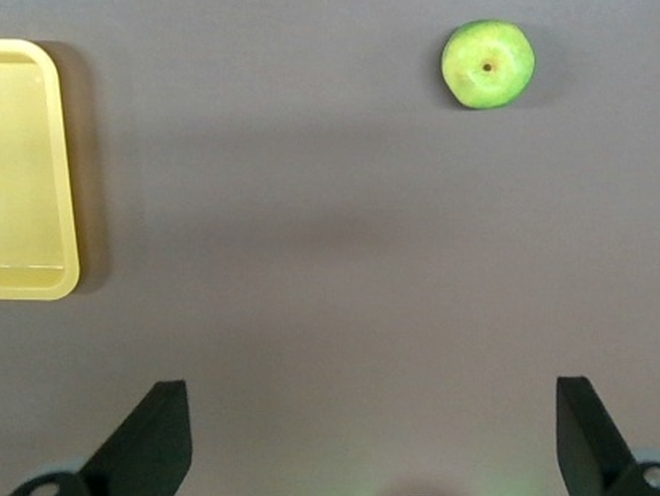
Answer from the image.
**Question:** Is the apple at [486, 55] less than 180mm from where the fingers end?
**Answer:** No

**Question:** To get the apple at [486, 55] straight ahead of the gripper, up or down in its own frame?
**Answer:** Up

